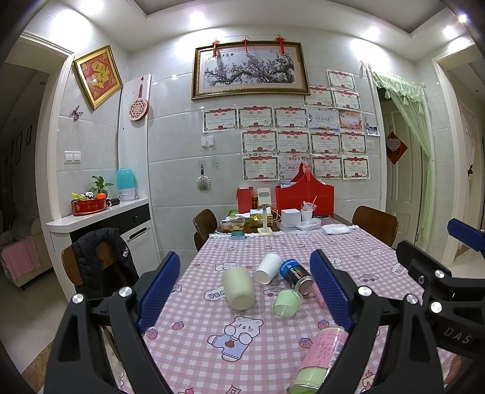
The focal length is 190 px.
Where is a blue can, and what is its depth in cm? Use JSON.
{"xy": [296, 276], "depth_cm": 44.6}
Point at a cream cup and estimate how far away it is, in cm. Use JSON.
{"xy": [238, 288], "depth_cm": 40.5}
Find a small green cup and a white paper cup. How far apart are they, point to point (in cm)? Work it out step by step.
Small green cup: at (287, 302), depth: about 35.9 cm
White paper cup: at (268, 268), depth: about 51.6 cm
Gap in the image plane: about 3.6 cm
Depth gap = 51.6 - 35.9 = 15.7 cm
Distance = sqrt(gap in the image plane^2 + depth gap^2) = sqrt(3.6^2 + 15.7^2) = 16.1 cm
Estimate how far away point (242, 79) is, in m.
1.29
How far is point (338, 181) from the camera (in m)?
1.39
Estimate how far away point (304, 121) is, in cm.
133.2
